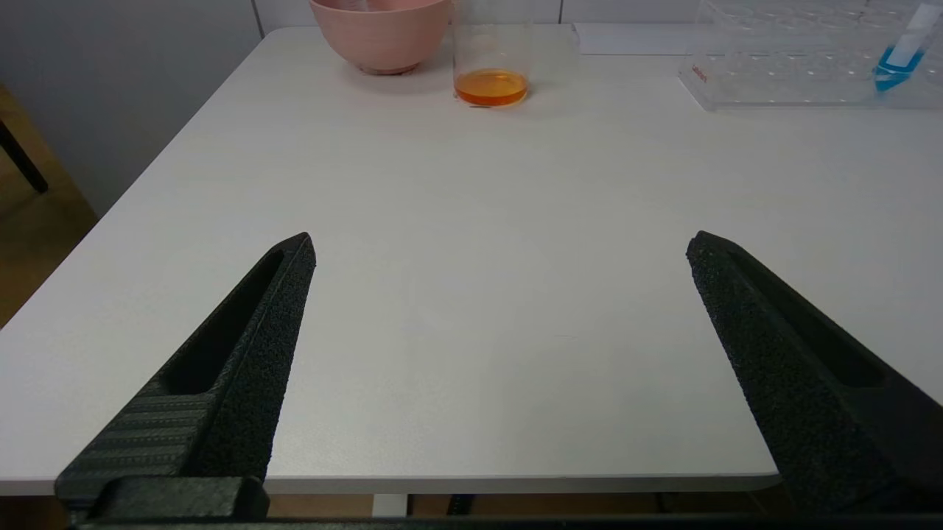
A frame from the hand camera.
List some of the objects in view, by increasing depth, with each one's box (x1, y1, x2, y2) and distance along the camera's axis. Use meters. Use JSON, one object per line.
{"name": "tube with blue liquid", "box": [874, 0, 943, 94], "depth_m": 0.416}
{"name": "glass with orange liquid", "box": [452, 0, 533, 107], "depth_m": 0.425}
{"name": "pink bowl", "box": [309, 0, 452, 74], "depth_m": 0.459}

